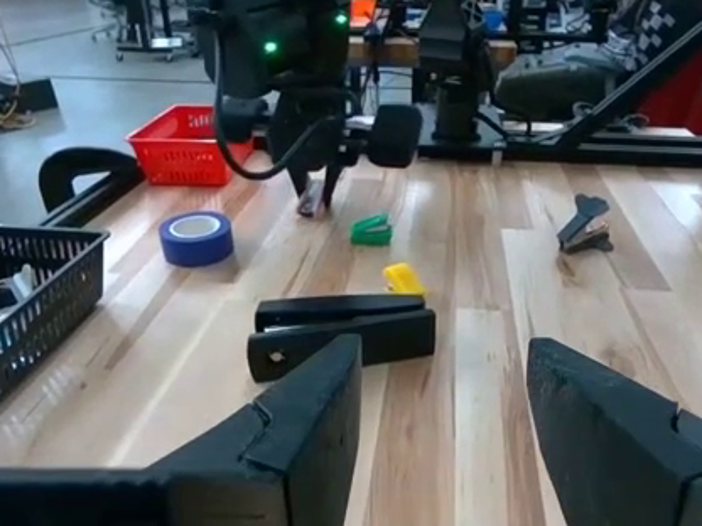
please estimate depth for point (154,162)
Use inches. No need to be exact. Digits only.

25

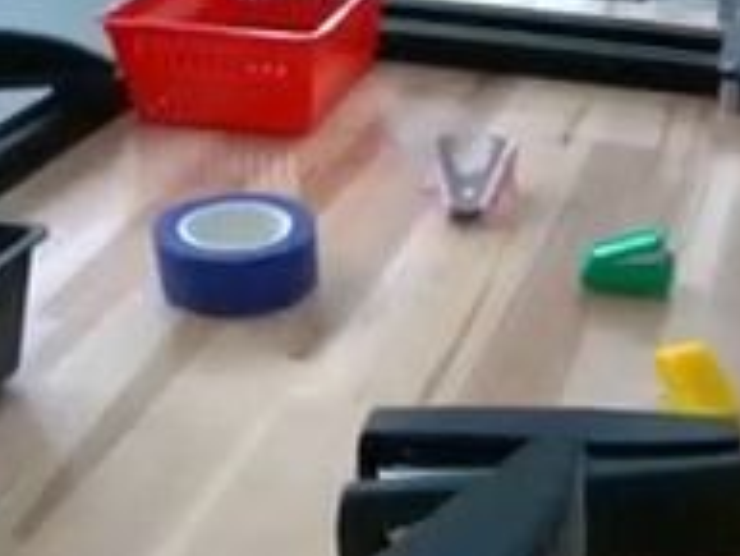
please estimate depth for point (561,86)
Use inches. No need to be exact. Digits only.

29

